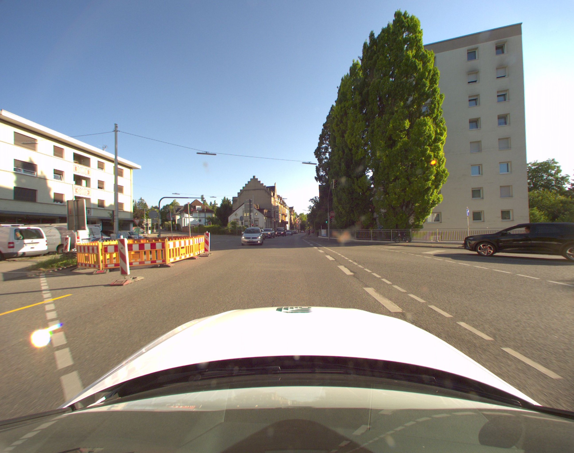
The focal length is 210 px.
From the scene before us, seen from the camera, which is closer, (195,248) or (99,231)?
(195,248)

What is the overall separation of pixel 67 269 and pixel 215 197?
36732mm

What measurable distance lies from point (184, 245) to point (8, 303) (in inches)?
217

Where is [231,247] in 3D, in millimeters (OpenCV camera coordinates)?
(-4658, 1707, 16689)

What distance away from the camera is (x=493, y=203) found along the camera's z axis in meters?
25.1

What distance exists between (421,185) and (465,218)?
12.6 metres

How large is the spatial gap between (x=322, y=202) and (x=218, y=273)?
5046 cm

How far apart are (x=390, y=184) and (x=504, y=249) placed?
1135cm

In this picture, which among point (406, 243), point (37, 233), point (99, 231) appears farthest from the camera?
point (406, 243)

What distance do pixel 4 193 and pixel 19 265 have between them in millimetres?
19513

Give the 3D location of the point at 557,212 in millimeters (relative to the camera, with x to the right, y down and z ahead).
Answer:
(62198, -3058, 50172)

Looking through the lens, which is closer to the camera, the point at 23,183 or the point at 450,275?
the point at 450,275

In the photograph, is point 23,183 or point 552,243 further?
point 23,183

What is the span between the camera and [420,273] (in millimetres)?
6572

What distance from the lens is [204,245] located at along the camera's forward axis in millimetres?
11892

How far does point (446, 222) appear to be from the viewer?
26306 millimetres

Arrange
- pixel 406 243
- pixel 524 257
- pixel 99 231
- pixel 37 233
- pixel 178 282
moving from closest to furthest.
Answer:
pixel 178 282
pixel 524 257
pixel 37 233
pixel 99 231
pixel 406 243

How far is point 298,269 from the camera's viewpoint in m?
7.48

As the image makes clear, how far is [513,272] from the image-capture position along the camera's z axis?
6.39m

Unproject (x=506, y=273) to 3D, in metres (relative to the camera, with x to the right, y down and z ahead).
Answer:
(6.34, 1.40, 6.32)

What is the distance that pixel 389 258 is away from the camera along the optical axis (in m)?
9.75

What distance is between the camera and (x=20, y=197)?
22067mm

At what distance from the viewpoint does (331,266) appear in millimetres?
8085
